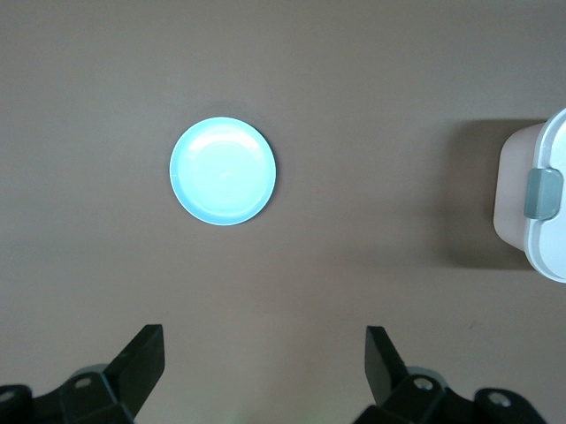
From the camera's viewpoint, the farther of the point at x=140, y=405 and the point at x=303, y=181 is the point at x=303, y=181.
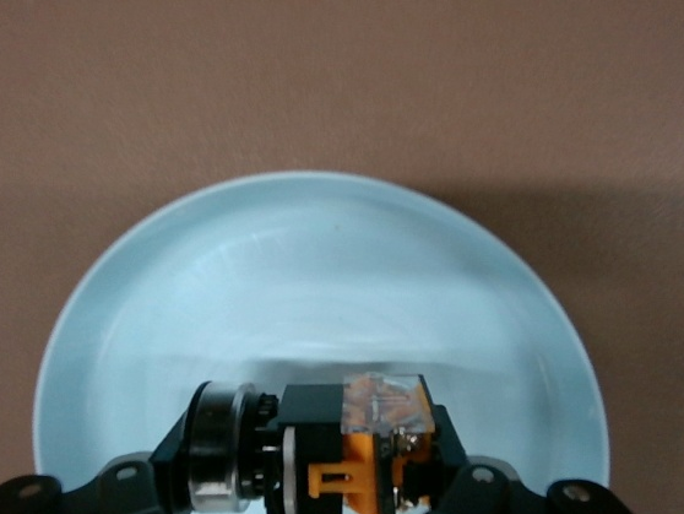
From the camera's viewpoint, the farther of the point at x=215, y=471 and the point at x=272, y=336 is the point at x=272, y=336.
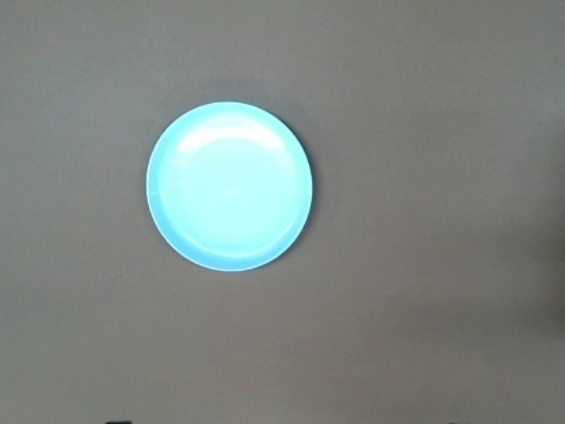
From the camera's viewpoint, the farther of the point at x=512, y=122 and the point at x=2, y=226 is the point at x=2, y=226.
